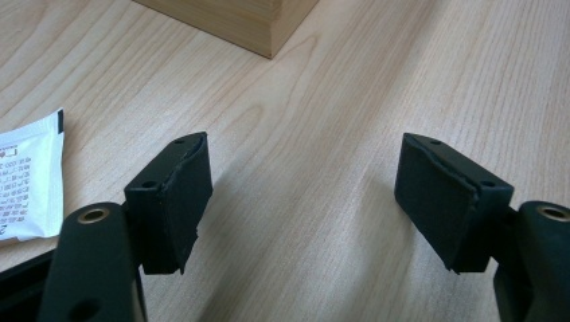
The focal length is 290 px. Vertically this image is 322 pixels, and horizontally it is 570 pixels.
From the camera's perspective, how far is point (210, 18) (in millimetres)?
128

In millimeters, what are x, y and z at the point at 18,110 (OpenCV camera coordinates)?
(-108, -21, 117)

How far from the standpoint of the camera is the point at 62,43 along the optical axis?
0.438 ft

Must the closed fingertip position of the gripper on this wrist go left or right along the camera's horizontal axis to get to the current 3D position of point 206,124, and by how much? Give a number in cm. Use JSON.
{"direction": "left", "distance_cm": 4.1}

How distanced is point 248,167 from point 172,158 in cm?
3.5

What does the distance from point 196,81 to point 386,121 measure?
0.08 m

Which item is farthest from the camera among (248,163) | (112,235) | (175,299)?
(248,163)

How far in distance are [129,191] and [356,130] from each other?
8.4 cm

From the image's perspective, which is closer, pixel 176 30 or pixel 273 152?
pixel 273 152

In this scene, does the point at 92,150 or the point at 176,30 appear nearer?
the point at 92,150

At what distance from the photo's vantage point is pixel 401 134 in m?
0.12

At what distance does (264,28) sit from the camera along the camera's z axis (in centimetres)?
11.7

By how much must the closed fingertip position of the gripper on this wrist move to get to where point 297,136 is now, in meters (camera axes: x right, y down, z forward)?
(-0.005, -0.012, 0.004)

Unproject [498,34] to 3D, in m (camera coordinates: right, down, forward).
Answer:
(0.105, -0.063, 0.143)

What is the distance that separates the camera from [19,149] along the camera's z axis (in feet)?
0.34

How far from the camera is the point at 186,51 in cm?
13.3

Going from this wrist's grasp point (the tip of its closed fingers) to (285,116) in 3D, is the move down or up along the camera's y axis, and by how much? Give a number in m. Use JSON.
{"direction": "up", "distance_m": 0.020}

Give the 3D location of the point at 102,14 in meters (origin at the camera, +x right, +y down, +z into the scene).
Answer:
(-0.090, -0.073, 0.142)

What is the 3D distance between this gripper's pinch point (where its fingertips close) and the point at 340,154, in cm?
1.2

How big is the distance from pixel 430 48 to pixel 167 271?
0.14 metres

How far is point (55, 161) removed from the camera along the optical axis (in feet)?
0.34

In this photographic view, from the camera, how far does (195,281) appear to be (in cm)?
9.2

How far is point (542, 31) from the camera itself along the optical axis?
14.4 cm

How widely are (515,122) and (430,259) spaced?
0.238ft

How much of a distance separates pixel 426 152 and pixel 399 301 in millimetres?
49

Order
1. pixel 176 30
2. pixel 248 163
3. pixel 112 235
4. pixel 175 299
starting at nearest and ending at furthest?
pixel 112 235 < pixel 175 299 < pixel 248 163 < pixel 176 30

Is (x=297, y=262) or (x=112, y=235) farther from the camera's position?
(x=297, y=262)
